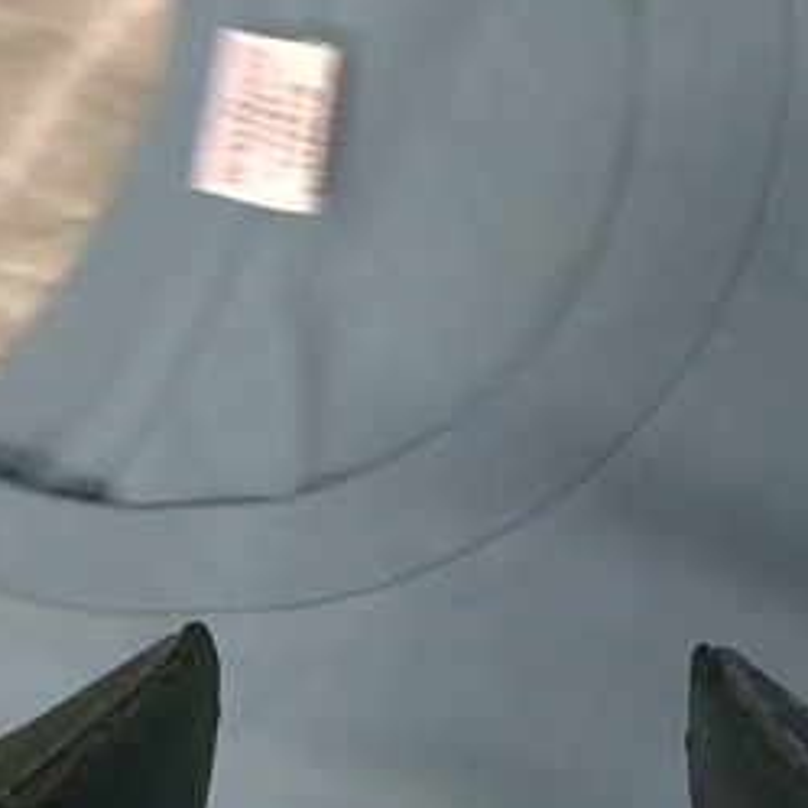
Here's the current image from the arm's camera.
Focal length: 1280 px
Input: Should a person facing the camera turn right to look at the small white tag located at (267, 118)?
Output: yes
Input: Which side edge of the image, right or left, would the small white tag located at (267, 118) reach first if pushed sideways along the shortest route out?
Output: left
